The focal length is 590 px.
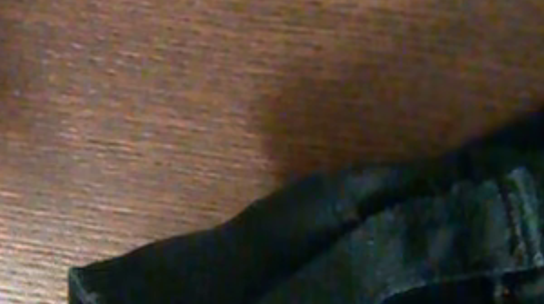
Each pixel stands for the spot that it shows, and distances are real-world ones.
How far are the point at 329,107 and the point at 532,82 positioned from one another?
42mm

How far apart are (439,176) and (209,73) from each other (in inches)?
2.07

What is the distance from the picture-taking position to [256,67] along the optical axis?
128 millimetres

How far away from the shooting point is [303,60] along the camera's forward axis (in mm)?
128

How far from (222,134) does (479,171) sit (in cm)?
5.4

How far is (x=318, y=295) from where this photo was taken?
0.344 feet

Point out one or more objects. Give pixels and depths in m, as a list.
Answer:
- seamed hem (374, 297): 0.114 m

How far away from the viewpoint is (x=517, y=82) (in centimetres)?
12.6

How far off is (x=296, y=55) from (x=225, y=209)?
3.7cm

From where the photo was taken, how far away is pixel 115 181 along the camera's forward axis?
0.433 feet

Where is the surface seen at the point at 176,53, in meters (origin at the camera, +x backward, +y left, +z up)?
(-0.129, 0.021, 0.021)

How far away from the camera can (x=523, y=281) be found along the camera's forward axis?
0.12m

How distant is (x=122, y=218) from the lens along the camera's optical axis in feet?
0.44

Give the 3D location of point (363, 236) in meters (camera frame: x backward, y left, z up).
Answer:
(-0.114, -0.017, -0.016)

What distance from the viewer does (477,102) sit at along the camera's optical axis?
127 millimetres
